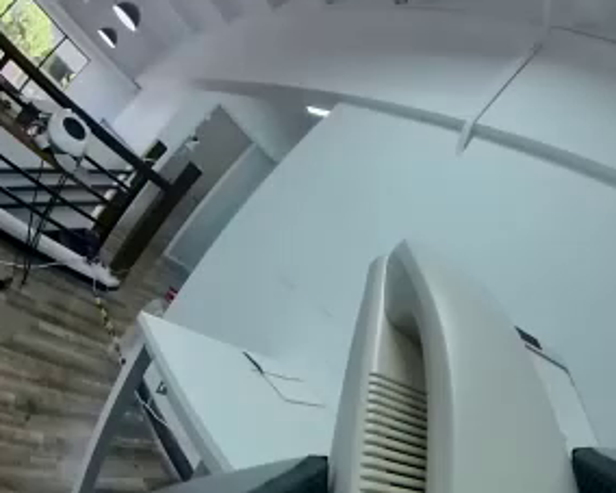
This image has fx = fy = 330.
Checking: how far is the surface at x=543, y=35 from my camera right now? Tell me briefly.
Answer:
1.55 meters.
What's the 3D distance the surface at x=261, y=140 to the surface at x=172, y=392? Tell me briefly.
Answer:
Around 5.79 meters, point to point.
Which lies at a shorter distance from the camera: the surface at x=172, y=392 or the surface at x=421, y=18? Tell me briefly.
Answer:
The surface at x=172, y=392 is closer.
